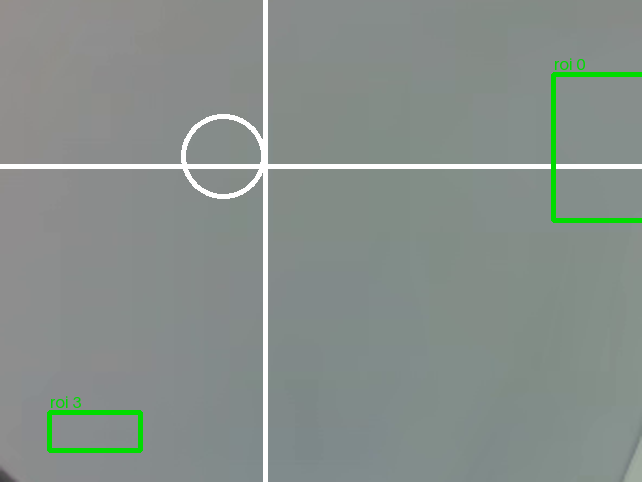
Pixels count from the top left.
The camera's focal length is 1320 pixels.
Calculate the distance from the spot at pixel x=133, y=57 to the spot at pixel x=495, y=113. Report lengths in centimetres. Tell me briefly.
Just about 16.0 cm.
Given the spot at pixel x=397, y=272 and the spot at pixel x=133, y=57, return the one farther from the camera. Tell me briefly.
Looks like the spot at pixel x=397, y=272.
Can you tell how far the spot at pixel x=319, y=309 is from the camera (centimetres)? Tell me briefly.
Roughly 42.0 cm.
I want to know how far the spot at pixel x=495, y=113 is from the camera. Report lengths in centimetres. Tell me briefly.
It's 49.2 cm away.
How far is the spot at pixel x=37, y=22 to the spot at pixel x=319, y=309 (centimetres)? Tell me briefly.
Somewhere around 12.4 cm.
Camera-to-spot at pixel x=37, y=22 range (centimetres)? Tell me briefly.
Close to 36.4 cm.
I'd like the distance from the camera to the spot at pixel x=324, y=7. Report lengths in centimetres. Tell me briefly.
Roughly 43.8 cm from the viewpoint.
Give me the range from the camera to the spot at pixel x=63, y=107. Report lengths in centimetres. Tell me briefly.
The depth is 36.6 cm.
